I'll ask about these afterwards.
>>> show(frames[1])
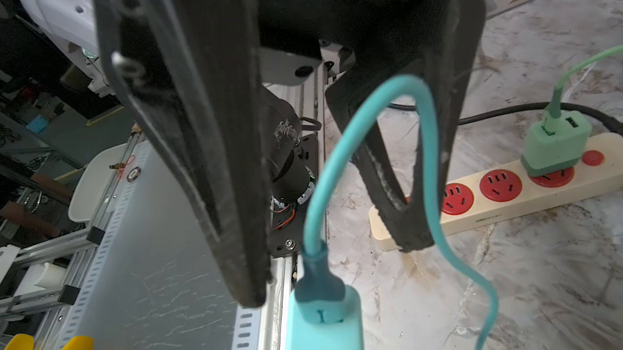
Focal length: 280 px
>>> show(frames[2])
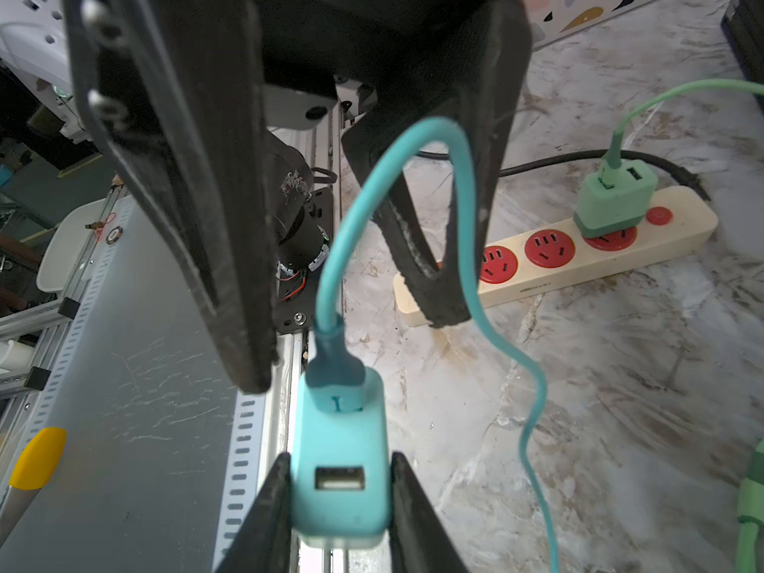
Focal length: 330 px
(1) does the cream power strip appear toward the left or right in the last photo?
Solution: right
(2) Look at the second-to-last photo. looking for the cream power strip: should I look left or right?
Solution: right
